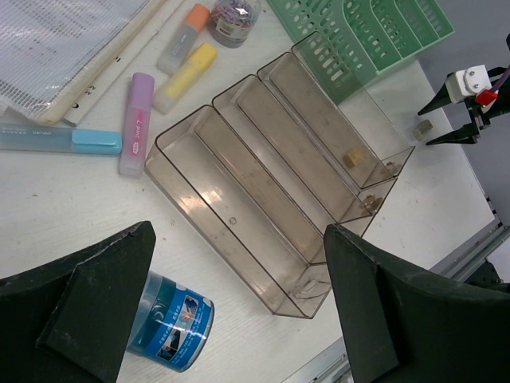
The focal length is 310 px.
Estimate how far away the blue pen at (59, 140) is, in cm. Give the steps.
Actual size ≈ 2.2 cm
Edges: (59, 152), (61, 128)
Apparent size = √((61 − 59)² + (152 − 128)²) = 24 px
Depth = focal length × actual size ÷ apparent size = 310 × 2.2 ÷ 24 = 28.4 cm
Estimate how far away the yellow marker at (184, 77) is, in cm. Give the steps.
Actual size ≈ 2.3 cm
Edges: (177, 71), (192, 84)
Apparent size = √((192 − 177)² + (84 − 71)²) = 20 px
Depth = focal length × actual size ÷ apparent size = 310 × 2.3 ÷ 20 = 35.6 cm
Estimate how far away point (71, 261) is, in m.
0.095
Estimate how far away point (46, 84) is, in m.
0.285
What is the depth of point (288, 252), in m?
0.387
